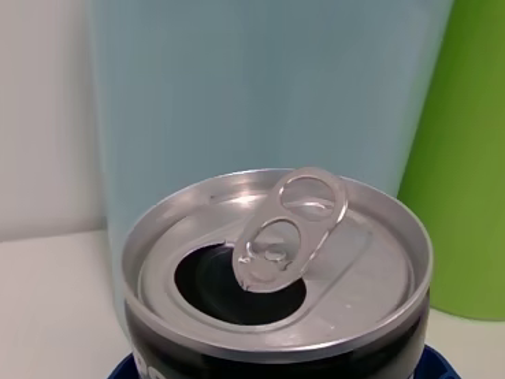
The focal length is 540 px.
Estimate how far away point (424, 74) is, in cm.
21.5
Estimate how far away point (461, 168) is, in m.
0.29
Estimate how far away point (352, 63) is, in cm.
18.6
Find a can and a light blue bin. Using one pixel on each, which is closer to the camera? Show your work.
Can: pixel (277, 356), depth ~ 7.8 cm
Light blue bin: pixel (205, 25), depth ~ 17.6 cm
Depths: 7.8 < 17.6
Closer: can
